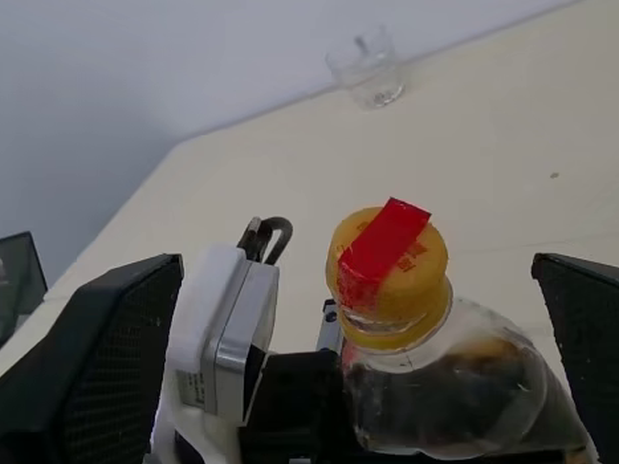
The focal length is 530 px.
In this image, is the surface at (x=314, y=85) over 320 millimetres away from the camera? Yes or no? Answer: Yes
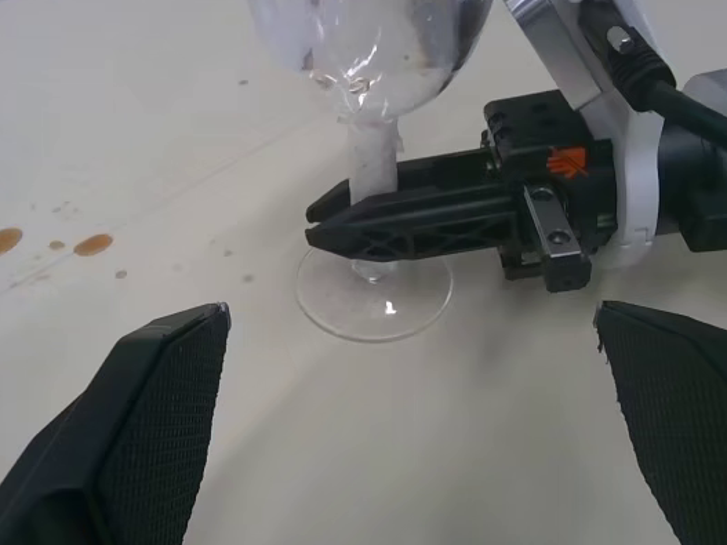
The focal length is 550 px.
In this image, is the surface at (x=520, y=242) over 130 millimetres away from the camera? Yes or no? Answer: Yes
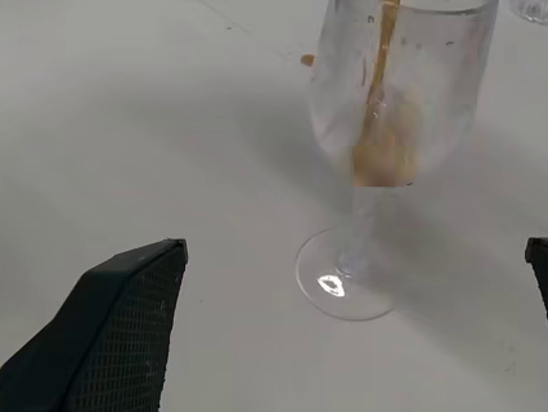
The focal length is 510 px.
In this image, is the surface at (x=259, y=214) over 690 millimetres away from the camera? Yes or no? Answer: No
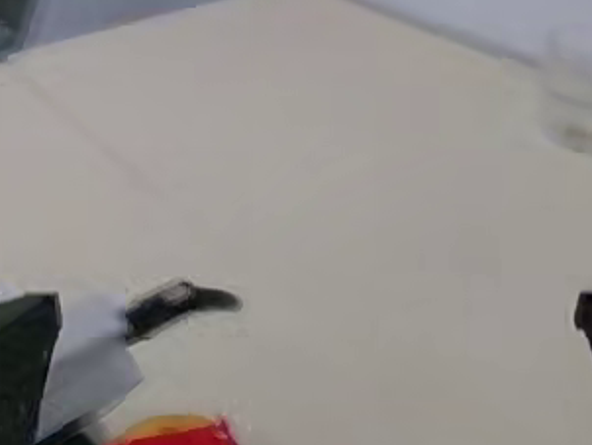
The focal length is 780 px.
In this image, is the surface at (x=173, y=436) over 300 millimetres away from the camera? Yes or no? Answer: No
